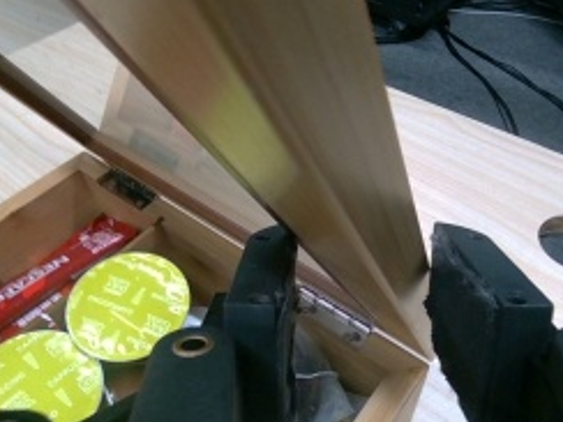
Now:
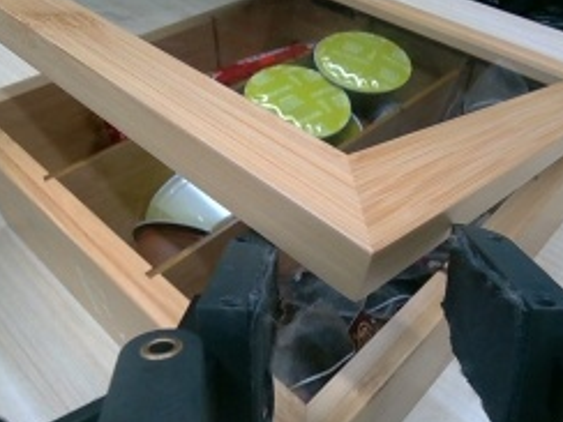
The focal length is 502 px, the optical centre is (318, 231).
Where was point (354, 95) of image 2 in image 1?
[110, 364]
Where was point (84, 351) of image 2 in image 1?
out of view
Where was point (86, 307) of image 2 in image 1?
out of view
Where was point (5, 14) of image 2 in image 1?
out of view
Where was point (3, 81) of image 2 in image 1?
out of view
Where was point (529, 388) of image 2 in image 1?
on the gripper
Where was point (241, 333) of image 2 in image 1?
on the gripper
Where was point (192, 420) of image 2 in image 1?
on the gripper
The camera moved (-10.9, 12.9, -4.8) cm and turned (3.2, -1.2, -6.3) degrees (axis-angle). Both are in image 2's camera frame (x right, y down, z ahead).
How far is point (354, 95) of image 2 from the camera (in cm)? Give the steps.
Match in image 1: (110, 364)
Lens distortion: small
With the camera's turn undone = (110, 364) rotated by (-3.2, 1.2, 6.3) degrees = (104, 370)
Parallax in y = 370 - 95 = 275 px
Pixels from centre = 370 - 231 = 139 px
Depth = (focal length * move down - pixels from centre * move ahead) / parallax = (502 * 12.9 - 139 * (-4.8)) / 275 = (6475.8 - (-667.2)) / 275 = 7143 / 275 = 26.0 cm
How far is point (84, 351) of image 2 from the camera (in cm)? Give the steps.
Match in image 1: out of view, so can't triangulate
Estimated depth ~ 22.6 cm
